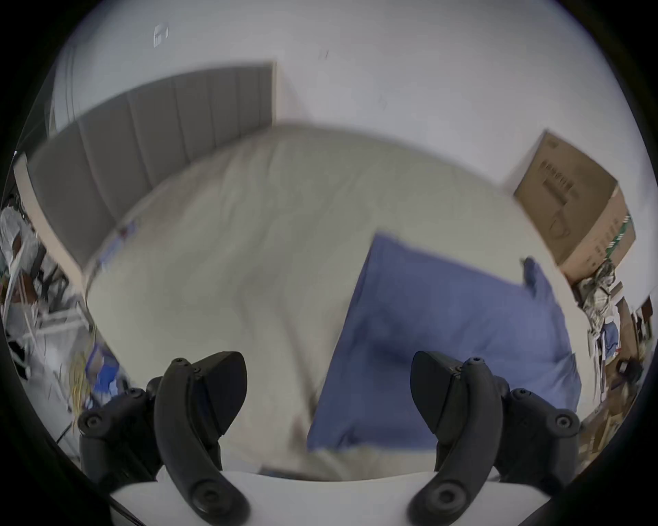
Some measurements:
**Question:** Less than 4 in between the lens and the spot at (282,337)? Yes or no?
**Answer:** No.

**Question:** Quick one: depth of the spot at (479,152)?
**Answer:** Approximately 28.2 in.

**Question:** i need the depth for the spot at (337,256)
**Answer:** Approximately 12.1 in.

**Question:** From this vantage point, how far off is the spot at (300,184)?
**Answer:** Approximately 16.5 in.

